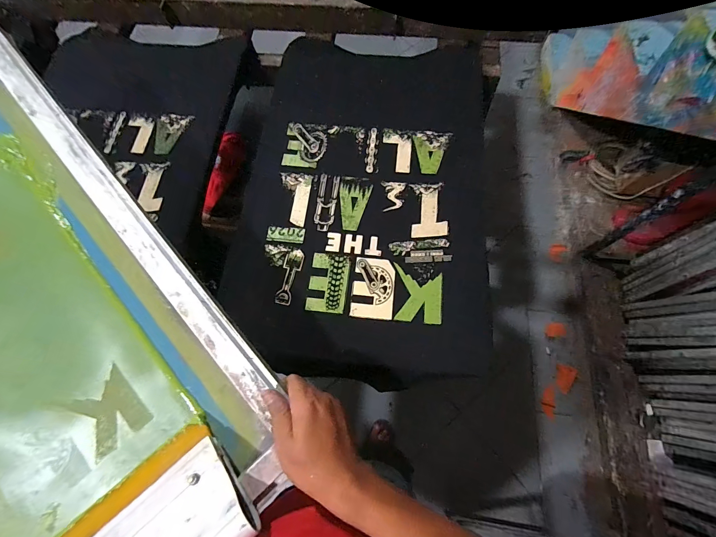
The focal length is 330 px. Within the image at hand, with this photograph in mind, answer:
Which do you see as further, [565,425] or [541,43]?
[541,43]

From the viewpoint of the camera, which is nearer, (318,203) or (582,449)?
(318,203)

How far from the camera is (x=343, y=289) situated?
49.7cm

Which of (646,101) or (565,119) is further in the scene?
(565,119)

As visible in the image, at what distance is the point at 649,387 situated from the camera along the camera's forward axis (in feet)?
3.773

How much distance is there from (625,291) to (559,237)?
36.2 centimetres

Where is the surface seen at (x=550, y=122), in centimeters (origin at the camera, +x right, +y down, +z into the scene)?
(99.9, -75.5, 169.0)

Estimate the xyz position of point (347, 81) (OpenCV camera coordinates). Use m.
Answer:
(-0.023, -0.431, 0.753)

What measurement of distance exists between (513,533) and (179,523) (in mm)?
1312

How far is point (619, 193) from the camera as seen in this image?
138.6 centimetres

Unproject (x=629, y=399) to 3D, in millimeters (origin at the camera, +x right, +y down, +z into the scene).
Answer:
(985, 474, 1183)

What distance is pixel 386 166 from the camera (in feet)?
1.874

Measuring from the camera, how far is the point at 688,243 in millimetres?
1070

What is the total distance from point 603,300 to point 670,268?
0.241m

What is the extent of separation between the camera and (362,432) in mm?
1262

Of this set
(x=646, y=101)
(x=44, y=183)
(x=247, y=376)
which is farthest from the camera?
(x=646, y=101)

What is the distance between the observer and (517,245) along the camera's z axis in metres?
1.527

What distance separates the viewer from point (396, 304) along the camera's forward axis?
1.605ft

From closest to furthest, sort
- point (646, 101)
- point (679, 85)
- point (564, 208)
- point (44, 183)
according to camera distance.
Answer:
1. point (44, 183)
2. point (679, 85)
3. point (646, 101)
4. point (564, 208)

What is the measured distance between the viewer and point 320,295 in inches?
19.58

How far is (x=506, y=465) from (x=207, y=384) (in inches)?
52.41

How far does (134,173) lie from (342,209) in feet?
1.243

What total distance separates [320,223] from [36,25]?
2.749 feet
